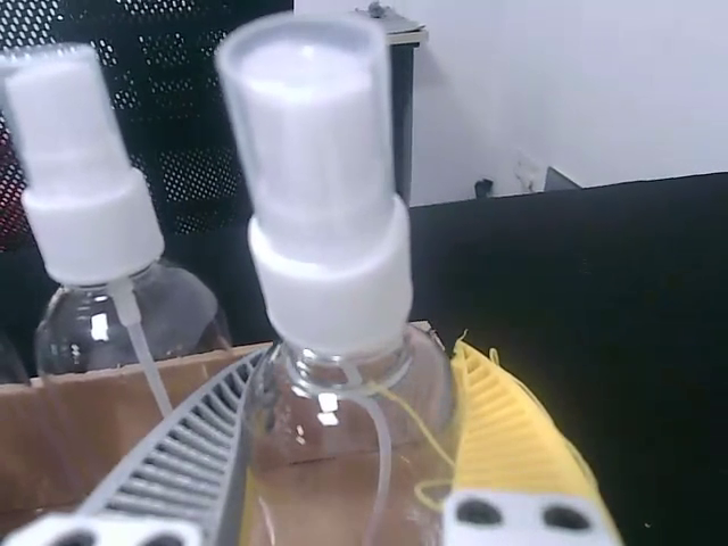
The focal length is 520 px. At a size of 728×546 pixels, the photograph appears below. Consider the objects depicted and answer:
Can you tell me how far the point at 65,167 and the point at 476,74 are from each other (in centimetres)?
168.1

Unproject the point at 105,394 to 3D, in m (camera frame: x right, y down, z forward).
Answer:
(-0.052, 0.027, 0.111)

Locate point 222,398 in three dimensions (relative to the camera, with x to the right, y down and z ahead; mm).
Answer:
(-25, 26, 101)

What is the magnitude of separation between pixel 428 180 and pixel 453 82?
0.317 metres

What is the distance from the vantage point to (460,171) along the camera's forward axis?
174.0cm

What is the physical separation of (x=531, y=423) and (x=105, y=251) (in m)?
0.086

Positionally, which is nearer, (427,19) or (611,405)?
(611,405)

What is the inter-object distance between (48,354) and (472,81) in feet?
5.520

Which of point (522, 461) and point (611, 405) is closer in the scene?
point (522, 461)

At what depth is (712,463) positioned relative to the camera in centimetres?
20.1

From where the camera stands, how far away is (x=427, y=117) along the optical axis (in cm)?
167.0

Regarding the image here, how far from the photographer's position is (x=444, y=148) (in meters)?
1.704

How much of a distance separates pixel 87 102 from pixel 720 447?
0.818 feet

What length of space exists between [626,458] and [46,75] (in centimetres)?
22.8

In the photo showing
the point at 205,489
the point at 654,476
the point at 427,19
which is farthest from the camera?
the point at 427,19

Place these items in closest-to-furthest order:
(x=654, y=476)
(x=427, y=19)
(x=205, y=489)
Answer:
1. (x=205, y=489)
2. (x=654, y=476)
3. (x=427, y=19)

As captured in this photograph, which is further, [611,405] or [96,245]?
[611,405]

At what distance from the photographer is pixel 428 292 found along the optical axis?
1.042ft

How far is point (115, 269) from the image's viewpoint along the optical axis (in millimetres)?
101

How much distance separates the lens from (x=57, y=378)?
10.8 centimetres

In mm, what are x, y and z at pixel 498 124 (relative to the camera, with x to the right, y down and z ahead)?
(480, -459, 1681)

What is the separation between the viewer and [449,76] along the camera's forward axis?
1.612m

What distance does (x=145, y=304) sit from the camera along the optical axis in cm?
10.7
